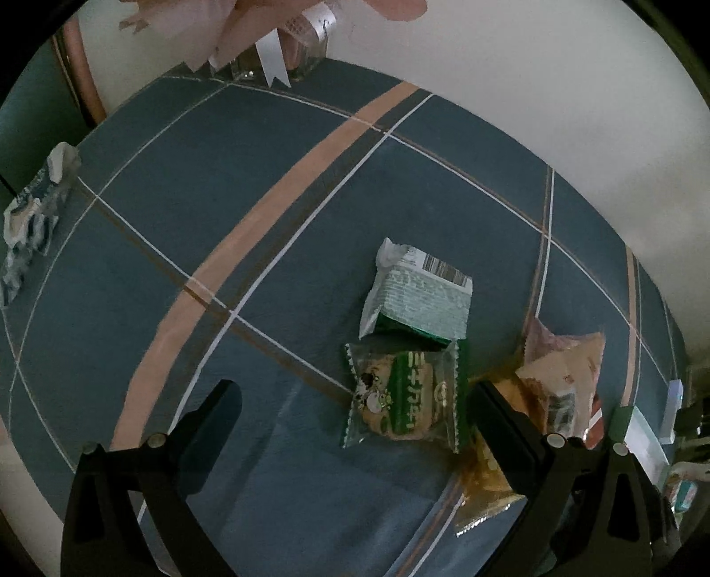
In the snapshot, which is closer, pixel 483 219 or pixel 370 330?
pixel 370 330

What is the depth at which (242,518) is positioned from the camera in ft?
0.414

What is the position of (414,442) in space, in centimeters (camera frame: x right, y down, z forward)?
(3.9, 8.8, 15.7)

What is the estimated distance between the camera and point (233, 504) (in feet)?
0.422

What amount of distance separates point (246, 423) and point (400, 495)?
10.9 centimetres

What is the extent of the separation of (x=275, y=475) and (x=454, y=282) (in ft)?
0.548

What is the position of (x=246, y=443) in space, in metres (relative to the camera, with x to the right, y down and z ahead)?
(-0.066, 0.086, 0.144)

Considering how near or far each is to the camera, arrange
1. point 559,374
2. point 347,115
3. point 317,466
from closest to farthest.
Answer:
point 559,374 < point 317,466 < point 347,115

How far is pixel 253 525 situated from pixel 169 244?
0.212 m

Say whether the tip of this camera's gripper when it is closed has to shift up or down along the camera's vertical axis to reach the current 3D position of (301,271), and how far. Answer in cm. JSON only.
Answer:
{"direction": "up", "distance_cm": 5.7}

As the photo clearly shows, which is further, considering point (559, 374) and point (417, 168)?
point (417, 168)

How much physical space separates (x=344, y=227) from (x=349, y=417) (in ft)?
0.434

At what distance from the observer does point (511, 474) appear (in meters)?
0.065

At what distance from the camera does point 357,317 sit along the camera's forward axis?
0.177 m

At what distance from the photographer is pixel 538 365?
5.30 inches

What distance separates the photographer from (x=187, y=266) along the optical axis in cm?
17.2

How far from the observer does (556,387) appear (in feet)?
0.393

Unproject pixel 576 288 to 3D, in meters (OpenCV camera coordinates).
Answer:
(0.235, -0.018, 0.216)

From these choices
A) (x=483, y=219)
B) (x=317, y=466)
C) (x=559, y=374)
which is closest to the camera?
(x=559, y=374)

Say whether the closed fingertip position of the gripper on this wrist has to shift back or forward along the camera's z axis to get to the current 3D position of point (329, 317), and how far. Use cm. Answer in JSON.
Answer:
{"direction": "forward", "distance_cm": 4.4}

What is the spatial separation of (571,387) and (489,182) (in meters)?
0.214

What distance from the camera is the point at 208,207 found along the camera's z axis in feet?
0.617

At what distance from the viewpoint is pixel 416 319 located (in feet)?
0.510

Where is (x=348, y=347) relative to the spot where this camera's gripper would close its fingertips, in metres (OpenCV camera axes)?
(-0.003, -0.009, 0.035)

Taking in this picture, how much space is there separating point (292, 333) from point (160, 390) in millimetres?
103

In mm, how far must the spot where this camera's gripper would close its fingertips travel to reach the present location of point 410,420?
42

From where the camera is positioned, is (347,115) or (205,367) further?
(347,115)
